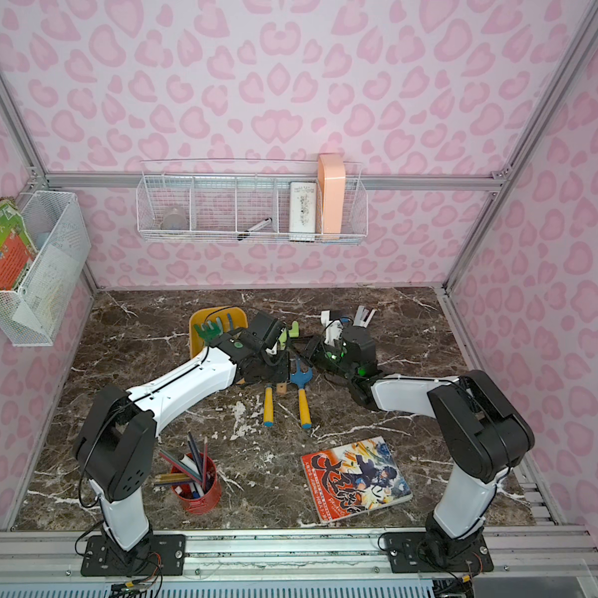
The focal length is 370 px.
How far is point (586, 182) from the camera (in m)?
0.773
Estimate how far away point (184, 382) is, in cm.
54.5
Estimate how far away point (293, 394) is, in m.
0.985
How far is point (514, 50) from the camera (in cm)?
77.5
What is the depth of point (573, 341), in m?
0.808
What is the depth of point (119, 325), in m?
1.141
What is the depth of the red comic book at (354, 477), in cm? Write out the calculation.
True size ≈ 22.0 cm
Opposite edges: (309, 490), (400, 464)
Apparent size = √((400 − 309)² + (490 − 464)²) = 95 px
Depth = focal length × true size ÷ apparent size = 370 × 22.0 ÷ 95 = 85.7 cm
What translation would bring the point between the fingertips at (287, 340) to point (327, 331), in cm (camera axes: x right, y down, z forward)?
8.7, -2.4, -5.7
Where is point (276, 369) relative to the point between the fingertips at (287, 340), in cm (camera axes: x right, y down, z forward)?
-3.7, 5.3, -13.9
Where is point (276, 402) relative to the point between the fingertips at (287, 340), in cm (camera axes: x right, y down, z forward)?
-2.5, 16.6, 4.6
